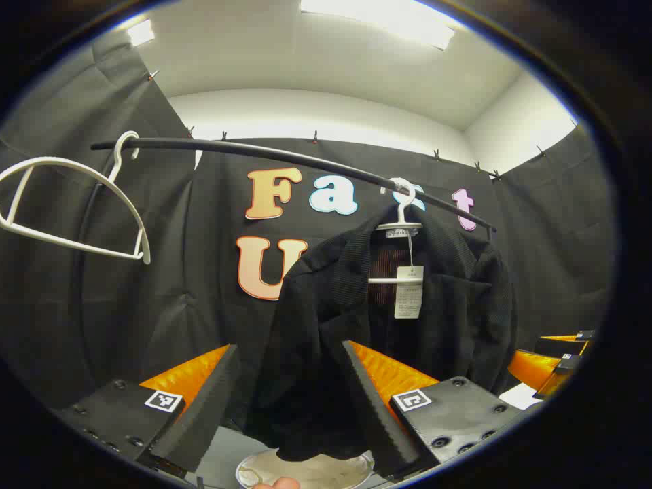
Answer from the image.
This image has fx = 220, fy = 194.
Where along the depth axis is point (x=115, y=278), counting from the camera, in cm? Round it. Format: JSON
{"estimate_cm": 46}
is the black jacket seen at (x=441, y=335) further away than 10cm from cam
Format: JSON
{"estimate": true}
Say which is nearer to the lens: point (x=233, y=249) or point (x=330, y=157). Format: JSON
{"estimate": "point (x=233, y=249)"}
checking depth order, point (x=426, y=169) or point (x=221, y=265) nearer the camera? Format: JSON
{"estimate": "point (x=221, y=265)"}
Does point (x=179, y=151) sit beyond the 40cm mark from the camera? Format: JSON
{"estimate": true}
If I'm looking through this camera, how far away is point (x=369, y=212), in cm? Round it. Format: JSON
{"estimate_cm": 100}
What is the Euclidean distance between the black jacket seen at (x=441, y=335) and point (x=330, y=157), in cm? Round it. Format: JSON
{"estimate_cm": 111}
